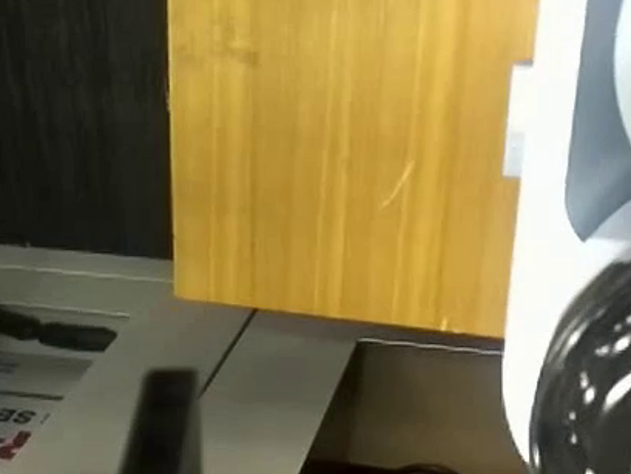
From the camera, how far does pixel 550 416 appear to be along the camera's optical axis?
0.242 meters

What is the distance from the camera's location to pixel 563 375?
0.778ft

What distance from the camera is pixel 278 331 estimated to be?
3.733ft

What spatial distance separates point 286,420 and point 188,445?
2.809 feet

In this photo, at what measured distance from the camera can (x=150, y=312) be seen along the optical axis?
118.3 cm

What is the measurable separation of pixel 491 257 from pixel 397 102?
138 millimetres

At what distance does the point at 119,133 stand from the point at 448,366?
0.459m

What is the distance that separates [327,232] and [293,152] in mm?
69

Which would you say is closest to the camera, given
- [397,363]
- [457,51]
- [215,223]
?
[457,51]

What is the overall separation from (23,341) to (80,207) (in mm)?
168

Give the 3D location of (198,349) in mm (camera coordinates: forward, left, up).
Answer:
(1100, 115, -110)

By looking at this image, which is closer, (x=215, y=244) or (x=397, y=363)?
(x=215, y=244)

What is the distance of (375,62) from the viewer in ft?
2.710

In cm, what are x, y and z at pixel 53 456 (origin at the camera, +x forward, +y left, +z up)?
(91.7, 21.4, -17.9)

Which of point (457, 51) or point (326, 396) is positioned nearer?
point (457, 51)

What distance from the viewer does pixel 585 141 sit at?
0.292 meters

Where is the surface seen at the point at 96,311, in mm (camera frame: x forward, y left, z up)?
(1241, 241, -82)

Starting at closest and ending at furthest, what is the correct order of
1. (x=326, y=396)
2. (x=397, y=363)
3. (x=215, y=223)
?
1. (x=215, y=223)
2. (x=326, y=396)
3. (x=397, y=363)

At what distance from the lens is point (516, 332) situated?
314mm

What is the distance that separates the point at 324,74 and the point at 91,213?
0.554 m

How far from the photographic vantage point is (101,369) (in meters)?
1.057

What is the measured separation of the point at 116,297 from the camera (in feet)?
4.126
